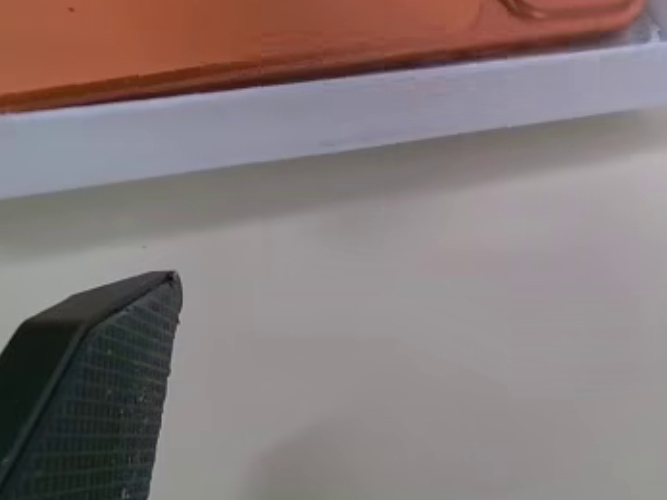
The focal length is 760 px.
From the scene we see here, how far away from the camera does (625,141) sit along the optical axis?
179 millimetres

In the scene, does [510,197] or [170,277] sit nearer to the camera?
[170,277]

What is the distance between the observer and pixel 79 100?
13.5cm

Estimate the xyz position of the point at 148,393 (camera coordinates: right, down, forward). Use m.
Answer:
(-0.021, 0.016, 0.088)

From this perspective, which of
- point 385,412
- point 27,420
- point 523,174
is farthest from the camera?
point 523,174

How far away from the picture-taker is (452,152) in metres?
0.168

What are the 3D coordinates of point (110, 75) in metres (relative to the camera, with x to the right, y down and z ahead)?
(-0.039, -0.031, 0.136)

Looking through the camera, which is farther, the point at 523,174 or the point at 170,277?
the point at 523,174

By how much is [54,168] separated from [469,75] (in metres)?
0.084

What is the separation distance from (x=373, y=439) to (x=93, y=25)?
0.288ft

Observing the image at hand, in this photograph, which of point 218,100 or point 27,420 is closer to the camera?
point 27,420

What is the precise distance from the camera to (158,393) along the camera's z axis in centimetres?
9.2

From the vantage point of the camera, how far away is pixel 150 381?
0.088 metres

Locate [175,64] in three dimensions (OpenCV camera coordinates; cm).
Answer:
(-2.8, -3.4, 13.9)

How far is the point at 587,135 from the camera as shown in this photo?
17.8 cm

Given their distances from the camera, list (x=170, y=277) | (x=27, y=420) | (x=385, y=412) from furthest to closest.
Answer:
1. (x=385, y=412)
2. (x=170, y=277)
3. (x=27, y=420)

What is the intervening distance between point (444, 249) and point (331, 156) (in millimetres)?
32

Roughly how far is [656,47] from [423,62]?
0.192ft

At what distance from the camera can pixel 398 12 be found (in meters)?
0.158

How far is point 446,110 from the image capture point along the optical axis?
16.5 cm

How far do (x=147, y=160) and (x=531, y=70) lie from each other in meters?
0.084

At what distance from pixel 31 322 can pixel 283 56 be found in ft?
0.278

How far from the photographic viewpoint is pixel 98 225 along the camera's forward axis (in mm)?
143
